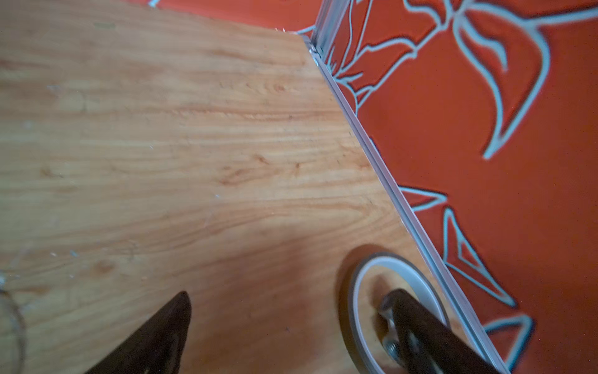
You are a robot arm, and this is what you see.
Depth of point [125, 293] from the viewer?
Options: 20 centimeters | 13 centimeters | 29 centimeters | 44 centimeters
13 centimeters
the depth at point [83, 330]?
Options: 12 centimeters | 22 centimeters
12 centimeters
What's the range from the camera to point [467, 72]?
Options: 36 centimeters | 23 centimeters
23 centimeters
